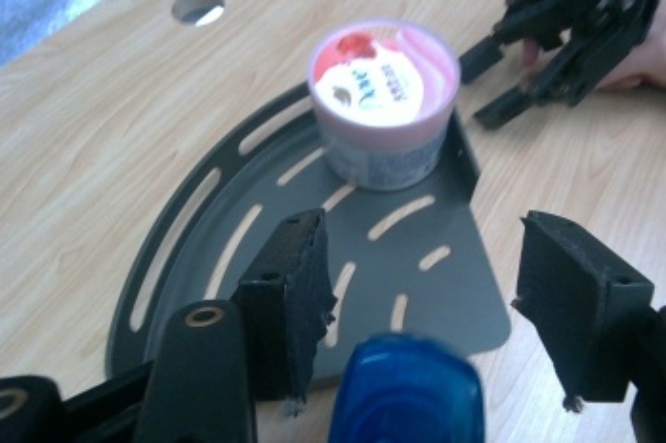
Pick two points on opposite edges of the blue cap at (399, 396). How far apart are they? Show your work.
Real span: about 3.1 cm
Edges: (338, 396), (481, 396)
Apparent span = 481 - 338 = 143 px
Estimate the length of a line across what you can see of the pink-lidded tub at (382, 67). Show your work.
Real span: about 8.4 cm
Edges: (313, 105), (453, 105)
Apparent span = 453 - 313 = 140 px
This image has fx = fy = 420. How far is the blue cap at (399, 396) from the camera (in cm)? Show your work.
Distance from the camera = focal length * real span / apparent span = 420 * 3.1 / 143 = 9.1 cm
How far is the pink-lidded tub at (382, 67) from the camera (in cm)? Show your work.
Distance from the camera = focal length * real span / apparent span = 420 * 8.4 / 140 = 25.2 cm
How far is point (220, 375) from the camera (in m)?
0.057
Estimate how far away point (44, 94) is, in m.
0.341
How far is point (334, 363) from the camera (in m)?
0.248
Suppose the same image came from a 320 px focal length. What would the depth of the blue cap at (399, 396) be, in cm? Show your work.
Distance from the camera = focal length * real span / apparent span = 320 * 3.1 / 143 = 6.9 cm
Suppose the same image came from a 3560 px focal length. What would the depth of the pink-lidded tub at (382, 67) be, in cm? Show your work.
Distance from the camera = focal length * real span / apparent span = 3560 * 8.4 / 140 = 213.6 cm
